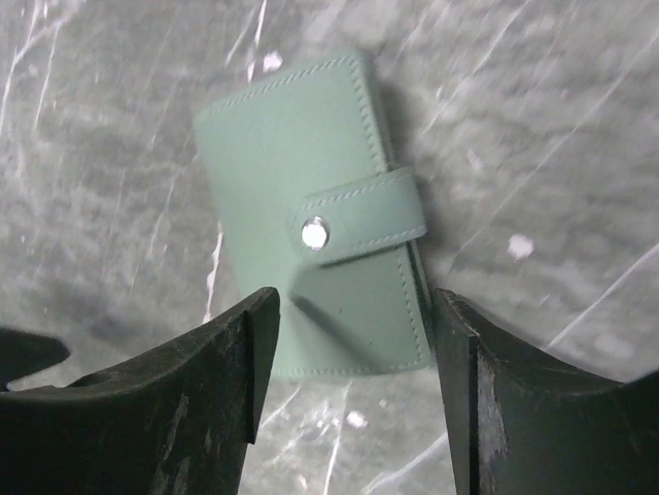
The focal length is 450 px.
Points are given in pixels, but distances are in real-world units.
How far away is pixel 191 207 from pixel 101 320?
100 millimetres

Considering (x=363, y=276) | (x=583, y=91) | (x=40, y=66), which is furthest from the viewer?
(x=40, y=66)

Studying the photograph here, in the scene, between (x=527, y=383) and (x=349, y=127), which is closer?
(x=527, y=383)

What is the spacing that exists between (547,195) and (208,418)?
0.352ft

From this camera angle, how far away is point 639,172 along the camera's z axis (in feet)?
0.372

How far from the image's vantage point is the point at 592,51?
0.115 meters

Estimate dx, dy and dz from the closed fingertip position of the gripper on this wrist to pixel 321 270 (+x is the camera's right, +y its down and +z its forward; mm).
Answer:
(-11, -10, 4)

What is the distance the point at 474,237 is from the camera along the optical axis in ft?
0.462

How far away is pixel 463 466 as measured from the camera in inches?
3.82

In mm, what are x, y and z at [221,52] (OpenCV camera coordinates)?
(-43, -78, 182)

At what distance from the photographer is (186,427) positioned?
79 millimetres

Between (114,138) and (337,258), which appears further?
(114,138)

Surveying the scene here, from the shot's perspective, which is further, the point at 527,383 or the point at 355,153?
the point at 355,153

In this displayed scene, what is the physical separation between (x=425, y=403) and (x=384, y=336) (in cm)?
3.4

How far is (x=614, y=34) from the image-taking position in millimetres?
112

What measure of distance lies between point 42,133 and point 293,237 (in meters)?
0.189

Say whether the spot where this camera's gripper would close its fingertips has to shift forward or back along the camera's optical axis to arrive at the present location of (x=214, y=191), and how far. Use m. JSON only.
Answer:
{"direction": "forward", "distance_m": 0.022}

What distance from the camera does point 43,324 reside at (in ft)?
0.953

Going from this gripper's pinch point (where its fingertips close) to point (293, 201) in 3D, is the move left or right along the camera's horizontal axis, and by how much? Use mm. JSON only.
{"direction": "left", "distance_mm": 20}

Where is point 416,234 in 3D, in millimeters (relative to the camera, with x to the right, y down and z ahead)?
(27, -4, 134)

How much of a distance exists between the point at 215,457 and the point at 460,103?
11.6 centimetres

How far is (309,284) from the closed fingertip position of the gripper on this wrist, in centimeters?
1.8

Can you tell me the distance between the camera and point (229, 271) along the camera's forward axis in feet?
0.657

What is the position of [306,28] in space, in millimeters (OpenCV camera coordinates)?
(-8, -78, 160)

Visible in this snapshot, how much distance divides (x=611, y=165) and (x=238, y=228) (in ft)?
0.407

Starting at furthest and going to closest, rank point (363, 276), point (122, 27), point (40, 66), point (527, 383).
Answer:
point (40, 66), point (122, 27), point (363, 276), point (527, 383)

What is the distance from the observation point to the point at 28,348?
21.9 cm
